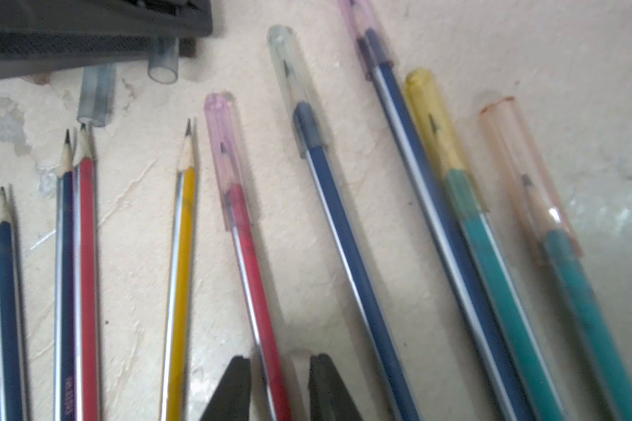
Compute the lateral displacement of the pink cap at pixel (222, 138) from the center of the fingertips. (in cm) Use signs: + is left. +2.2
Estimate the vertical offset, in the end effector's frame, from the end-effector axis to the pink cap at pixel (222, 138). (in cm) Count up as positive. +5.7
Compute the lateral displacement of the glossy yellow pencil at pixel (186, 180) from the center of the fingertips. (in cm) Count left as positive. +3.5
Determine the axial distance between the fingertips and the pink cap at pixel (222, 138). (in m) 0.048
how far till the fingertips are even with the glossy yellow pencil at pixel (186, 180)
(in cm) 4.1
